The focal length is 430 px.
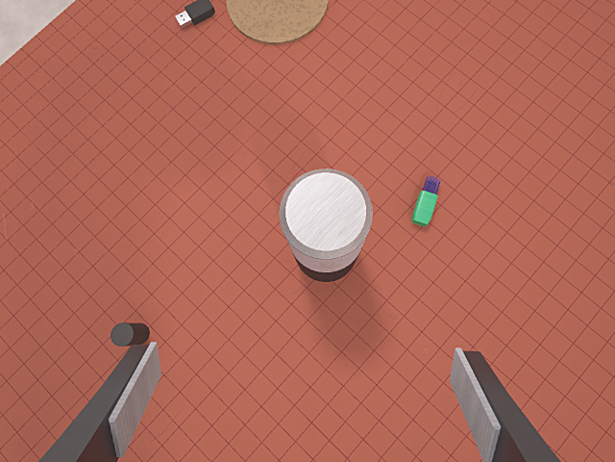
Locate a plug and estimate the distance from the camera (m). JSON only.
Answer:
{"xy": [426, 201], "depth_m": 0.364}

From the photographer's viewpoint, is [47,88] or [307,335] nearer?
[307,335]

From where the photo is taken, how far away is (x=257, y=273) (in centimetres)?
36.9

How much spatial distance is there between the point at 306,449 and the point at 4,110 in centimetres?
41.5

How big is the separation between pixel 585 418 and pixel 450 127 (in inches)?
10.24

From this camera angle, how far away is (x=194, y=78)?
1.354ft

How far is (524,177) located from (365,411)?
0.241 metres

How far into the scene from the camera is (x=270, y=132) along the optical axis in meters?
0.397

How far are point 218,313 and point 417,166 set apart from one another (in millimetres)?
215

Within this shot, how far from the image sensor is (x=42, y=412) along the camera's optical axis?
0.352 meters

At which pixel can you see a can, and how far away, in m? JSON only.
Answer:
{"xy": [326, 222], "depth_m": 0.239}

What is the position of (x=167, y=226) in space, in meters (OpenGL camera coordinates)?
(-0.124, 0.004, -0.382)

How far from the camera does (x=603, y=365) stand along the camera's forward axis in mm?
342

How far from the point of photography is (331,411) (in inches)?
13.50

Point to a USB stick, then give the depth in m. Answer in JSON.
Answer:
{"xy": [195, 12], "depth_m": 0.417}

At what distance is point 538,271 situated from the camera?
0.360 meters

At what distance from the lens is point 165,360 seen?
0.357m

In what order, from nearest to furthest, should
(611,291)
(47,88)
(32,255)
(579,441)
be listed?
(579,441), (611,291), (32,255), (47,88)

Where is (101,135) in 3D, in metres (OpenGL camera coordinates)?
(-0.193, 0.090, -0.404)

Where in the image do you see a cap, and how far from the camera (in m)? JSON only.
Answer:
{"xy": [130, 334], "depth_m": 0.331}
